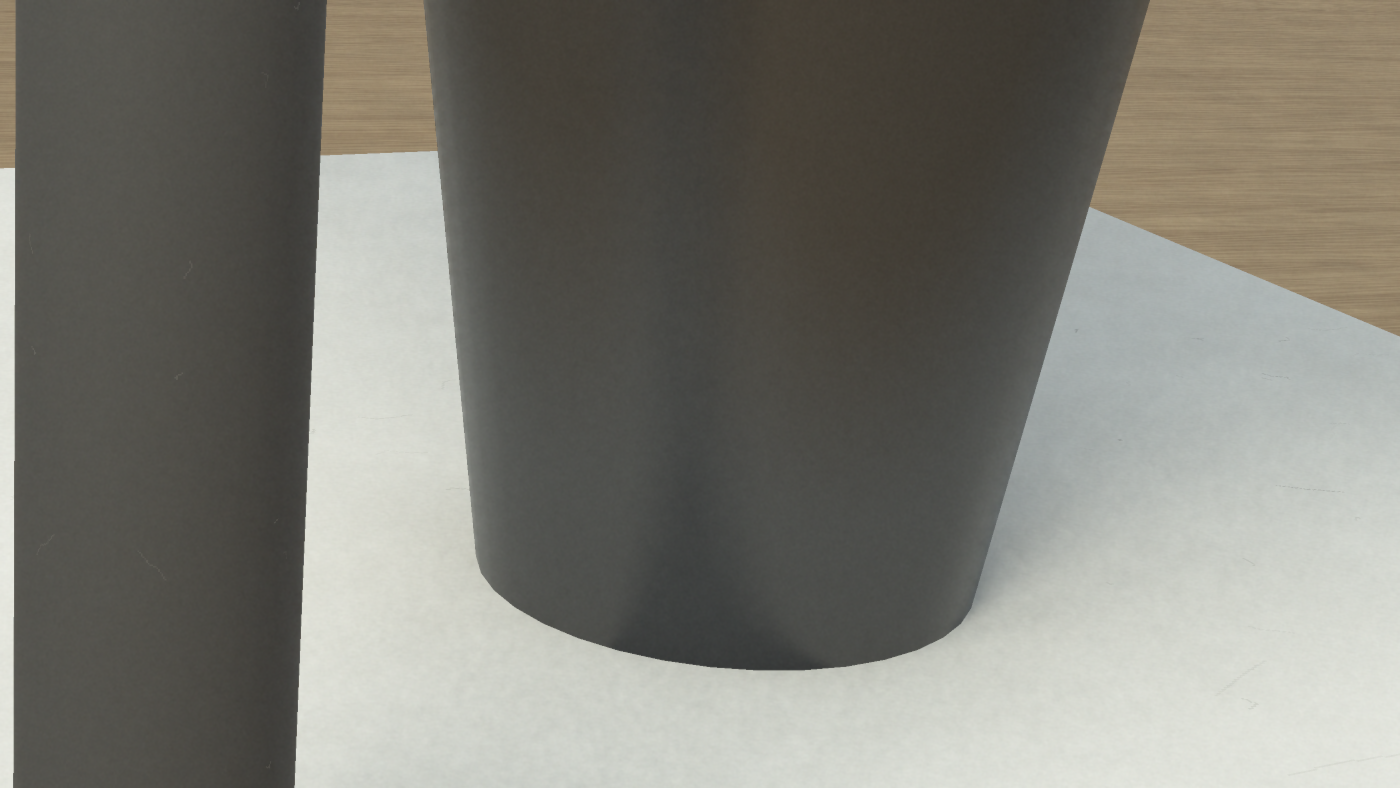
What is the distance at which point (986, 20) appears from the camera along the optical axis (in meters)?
0.239

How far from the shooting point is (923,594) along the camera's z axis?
271mm

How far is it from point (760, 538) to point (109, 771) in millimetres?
103

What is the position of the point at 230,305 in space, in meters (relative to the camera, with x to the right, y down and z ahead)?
(-0.029, -0.005, 0.159)

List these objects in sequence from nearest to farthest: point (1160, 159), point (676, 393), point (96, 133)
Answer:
point (96, 133) → point (676, 393) → point (1160, 159)

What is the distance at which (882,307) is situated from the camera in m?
0.249

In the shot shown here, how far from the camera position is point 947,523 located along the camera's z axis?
10.55 inches

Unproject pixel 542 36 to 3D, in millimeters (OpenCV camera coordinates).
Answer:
(-15, -34, 244)

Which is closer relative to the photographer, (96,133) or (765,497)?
(96,133)

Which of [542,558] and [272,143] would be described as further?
[542,558]

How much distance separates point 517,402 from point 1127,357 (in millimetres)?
145

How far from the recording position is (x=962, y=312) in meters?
0.254

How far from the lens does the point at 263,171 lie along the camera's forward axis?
0.157m

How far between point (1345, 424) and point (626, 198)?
0.153m

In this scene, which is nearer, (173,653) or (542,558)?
(173,653)

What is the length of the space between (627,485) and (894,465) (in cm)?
2.7

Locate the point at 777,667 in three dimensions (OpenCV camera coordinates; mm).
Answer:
(8, 28, 266)

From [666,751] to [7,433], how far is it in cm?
10.8

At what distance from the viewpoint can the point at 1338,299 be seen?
5.074ft

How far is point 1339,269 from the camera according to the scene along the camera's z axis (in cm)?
161.6

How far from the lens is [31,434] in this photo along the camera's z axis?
16.3 centimetres

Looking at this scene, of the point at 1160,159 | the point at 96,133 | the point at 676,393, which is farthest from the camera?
the point at 1160,159

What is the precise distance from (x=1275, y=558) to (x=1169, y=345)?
8.7cm
